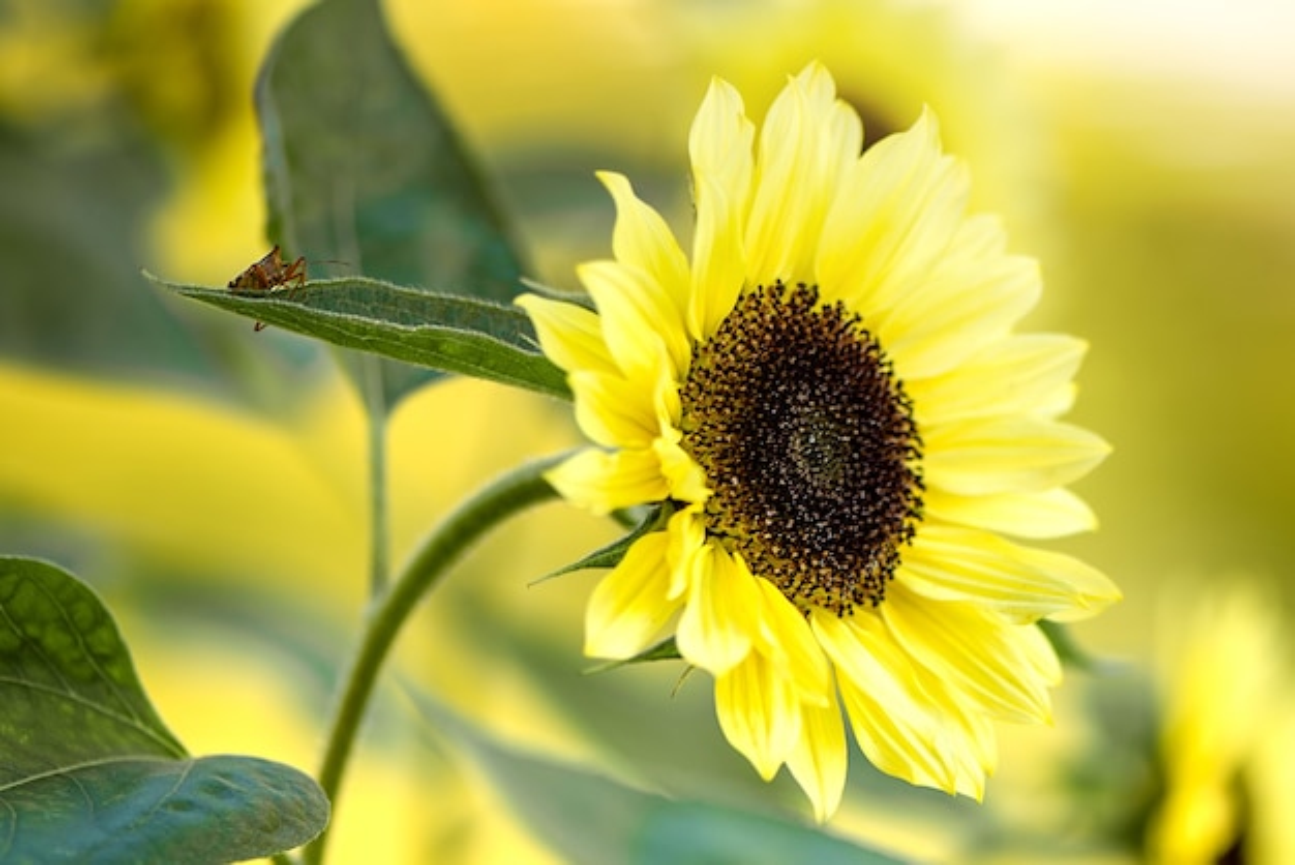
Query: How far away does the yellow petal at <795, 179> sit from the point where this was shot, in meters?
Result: 0.381 meters.
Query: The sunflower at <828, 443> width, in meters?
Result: 0.114 meters.
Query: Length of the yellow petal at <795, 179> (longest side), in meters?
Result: 0.034 meters.
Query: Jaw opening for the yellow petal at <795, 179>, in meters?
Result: 0.013 meters.
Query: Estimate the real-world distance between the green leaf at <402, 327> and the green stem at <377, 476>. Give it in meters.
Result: 0.114 meters.
